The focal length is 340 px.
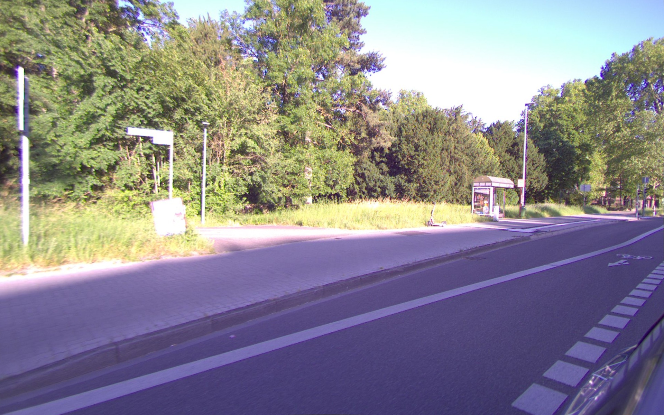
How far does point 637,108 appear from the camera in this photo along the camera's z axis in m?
56.0

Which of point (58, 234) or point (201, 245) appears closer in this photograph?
point (58, 234)

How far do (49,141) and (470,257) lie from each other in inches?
636

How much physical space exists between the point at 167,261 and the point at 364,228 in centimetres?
929

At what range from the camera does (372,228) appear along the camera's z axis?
1499 cm

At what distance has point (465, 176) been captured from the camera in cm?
5448

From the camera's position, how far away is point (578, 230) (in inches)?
680

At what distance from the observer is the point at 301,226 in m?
15.2

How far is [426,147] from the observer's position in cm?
5072

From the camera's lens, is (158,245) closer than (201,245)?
Yes

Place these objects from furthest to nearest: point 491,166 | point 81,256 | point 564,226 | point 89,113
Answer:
point 491,166 > point 564,226 > point 89,113 > point 81,256

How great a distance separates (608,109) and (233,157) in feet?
219

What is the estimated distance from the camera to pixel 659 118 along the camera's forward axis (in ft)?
164

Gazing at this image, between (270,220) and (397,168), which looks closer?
(270,220)

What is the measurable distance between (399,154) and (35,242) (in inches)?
1946

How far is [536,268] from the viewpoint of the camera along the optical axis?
7837mm

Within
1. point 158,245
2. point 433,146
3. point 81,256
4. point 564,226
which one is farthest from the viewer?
point 433,146

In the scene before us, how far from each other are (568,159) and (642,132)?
18.5 meters

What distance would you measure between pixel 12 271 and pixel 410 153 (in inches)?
2008

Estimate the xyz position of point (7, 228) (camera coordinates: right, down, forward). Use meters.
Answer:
(-5.68, 0.43, 6.08)

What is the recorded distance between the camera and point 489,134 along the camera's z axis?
210 ft

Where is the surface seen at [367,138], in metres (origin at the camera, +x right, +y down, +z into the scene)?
(4.96, -7.82, 42.58)

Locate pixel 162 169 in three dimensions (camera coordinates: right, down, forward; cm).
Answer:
(-772, -153, 1603)
